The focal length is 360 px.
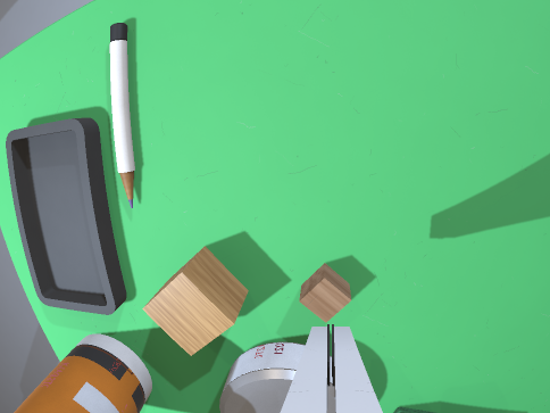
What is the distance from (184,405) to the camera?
0.816 ft

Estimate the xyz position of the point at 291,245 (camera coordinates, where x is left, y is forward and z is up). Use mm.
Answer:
(-9, 201, -22)

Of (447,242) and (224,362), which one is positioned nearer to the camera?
(447,242)

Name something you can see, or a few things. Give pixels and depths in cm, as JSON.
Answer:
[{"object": "tray", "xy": [64, 215], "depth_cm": 21.7}, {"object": "bottle", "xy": [76, 410], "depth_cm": 17.1}, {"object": "can", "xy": [265, 391], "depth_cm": 18.9}, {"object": "pen", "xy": [122, 107], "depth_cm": 18.6}, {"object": "block", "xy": [325, 292], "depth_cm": 18.4}]

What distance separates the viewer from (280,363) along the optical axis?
193mm

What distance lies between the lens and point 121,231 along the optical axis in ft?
0.708

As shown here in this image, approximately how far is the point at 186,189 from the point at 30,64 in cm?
15.2

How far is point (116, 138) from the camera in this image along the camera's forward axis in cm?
18.9

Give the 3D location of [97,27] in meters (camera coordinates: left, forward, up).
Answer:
(0.115, 0.186, 0.108)

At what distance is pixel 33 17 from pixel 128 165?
3.764ft

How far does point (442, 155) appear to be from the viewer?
0.578 feet

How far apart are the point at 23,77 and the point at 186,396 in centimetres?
26.2

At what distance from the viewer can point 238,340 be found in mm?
223

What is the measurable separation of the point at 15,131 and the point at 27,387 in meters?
1.804

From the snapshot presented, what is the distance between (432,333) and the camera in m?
0.204

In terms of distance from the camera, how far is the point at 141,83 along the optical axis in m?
0.190
